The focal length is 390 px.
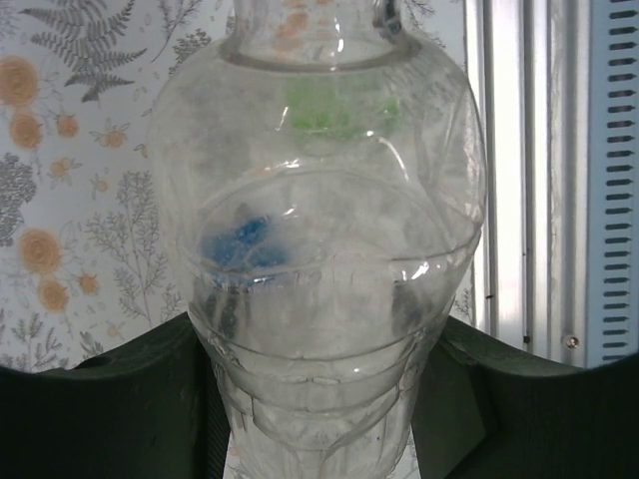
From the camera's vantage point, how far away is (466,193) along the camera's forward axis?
32.9cm

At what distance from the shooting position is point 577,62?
289 millimetres

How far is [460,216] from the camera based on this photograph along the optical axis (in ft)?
1.068

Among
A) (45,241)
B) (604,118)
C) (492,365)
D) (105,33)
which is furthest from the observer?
(45,241)

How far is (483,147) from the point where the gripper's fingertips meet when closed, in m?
0.227

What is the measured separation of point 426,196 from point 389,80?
11.1 cm

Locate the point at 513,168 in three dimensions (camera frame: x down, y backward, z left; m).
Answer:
(-0.057, -0.305, -0.155)

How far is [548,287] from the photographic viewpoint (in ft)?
1.037

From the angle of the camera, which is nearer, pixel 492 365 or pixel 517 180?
pixel 492 365

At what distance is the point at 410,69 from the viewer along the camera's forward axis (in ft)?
1.138

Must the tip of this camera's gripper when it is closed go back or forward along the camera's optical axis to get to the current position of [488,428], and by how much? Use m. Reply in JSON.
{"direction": "back", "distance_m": 0.092}

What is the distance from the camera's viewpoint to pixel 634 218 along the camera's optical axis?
0.990 feet

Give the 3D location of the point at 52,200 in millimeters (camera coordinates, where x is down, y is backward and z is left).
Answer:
(-36, -343, 233)

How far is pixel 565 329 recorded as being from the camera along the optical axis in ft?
1.049

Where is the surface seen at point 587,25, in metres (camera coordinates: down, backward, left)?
(-0.158, -0.285, -0.200)

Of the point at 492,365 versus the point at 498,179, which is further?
the point at 498,179

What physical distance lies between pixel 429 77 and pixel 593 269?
21.0 centimetres

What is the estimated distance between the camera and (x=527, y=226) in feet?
1.019

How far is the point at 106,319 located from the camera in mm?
356

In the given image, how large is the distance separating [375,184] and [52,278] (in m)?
0.307

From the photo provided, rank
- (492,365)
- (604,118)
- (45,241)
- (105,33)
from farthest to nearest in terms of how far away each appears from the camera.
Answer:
(45,241)
(105,33)
(604,118)
(492,365)

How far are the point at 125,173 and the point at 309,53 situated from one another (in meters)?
0.196

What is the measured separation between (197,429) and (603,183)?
33.9 cm

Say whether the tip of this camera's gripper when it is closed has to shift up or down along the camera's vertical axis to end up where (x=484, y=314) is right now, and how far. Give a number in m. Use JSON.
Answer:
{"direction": "down", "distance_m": 0.043}

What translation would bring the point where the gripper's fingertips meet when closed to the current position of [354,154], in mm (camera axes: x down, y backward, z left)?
(-96, -199, -34)

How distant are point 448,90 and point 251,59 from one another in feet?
0.588

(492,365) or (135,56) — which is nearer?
(492,365)
